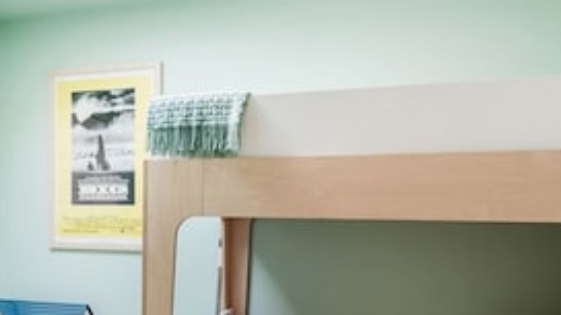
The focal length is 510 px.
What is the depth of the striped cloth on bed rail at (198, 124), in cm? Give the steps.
Opposite edges: (146, 126), (242, 124)
True size ≈ 32.3 cm
Size in pixels = sqrt((242 - 146)^2 + (126 - 124)^2) = 96 px
Depth = focal length * true size / size in pixels = 510 * 32.3 / 96 = 171.6 cm
